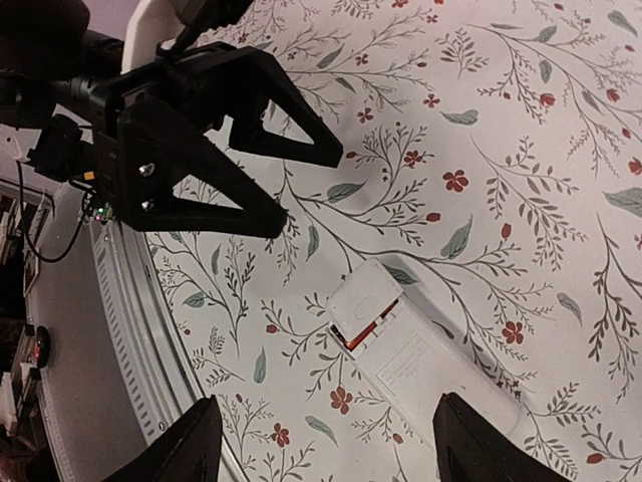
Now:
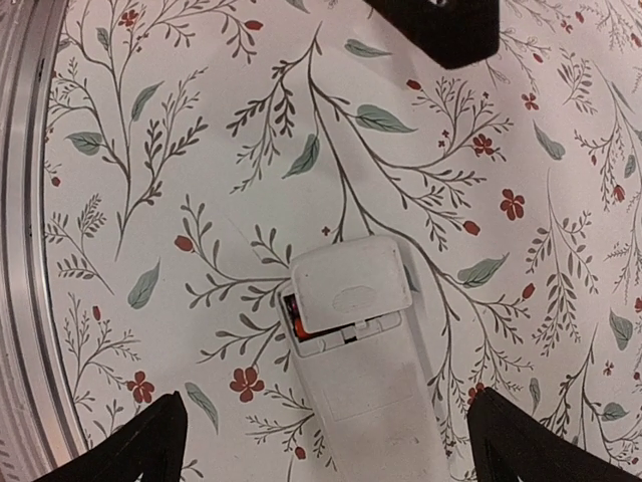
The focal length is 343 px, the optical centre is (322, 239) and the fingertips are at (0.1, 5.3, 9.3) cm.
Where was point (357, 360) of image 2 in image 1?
[387, 344]
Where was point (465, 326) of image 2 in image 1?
[468, 286]
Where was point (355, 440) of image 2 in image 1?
[416, 404]
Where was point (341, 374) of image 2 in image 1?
[382, 358]
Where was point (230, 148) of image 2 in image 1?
[272, 260]
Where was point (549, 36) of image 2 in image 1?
[422, 40]
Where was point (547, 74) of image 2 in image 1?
[434, 70]
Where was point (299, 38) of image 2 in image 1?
[277, 174]
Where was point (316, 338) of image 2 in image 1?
[359, 344]
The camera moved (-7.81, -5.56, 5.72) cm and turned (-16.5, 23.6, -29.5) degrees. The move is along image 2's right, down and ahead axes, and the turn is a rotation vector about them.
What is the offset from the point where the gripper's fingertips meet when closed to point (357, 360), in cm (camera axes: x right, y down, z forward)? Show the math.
Match in image 1: (387, 344)
Lens distortion: small
Corrected for the turn = (387, 344) rotated by (16.5, -23.6, 29.5) degrees = (214, 228)
Shift in x = 214 − 357 = -143 px
Pixels from centre = 214 − 322 = -108 px
Depth = (focal length × move right − pixels from centre × move ahead) / shift = (343 × (-7.81) − (-108) × 5.72) / (-143) = (-2678.83 − (-617.76)) / (-143) = -2061.07 / (-143) = 14.4 cm
Right of the camera ≈ 1.5 cm
Down from the camera ≈ 5.3 cm
From the fingertips = (right, down, depth) − fingertips = (1.5, 5.3, 14.4) − (0.1, 5.3, 9.3) = (1.4, 0.0, 5.1) cm
Between the fingers? no
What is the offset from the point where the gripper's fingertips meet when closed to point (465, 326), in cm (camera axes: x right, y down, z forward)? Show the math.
Match in image 1: (468, 286)
Lens distortion: significant, but it mostly cancels in the depth
Corrected for the turn = (468, 286) rotated by (16.5, -23.6, 29.5) degrees = (309, 216)
Shift in x = 309 − 465 = -156 px
Pixels from centre = 309 − 322 = -13 px
Depth = (focal length × move right − pixels from centre × move ahead) / shift = (343 × (-7.81) − (-13) × 5.72) / (-156) = (-2678.83 − (-74.36)) / (-156) = -2604.47 / (-156) = 16.7 cm
Right of the camera ≈ 7.6 cm
Down from the camera ≈ 4.6 cm
From the fingertips = (right, down, depth) − fingertips = (7.6, 4.6, 16.7) − (0.1, 5.3, 9.3) = (7.5, -0.7, 7.4) cm
Between the fingers? no
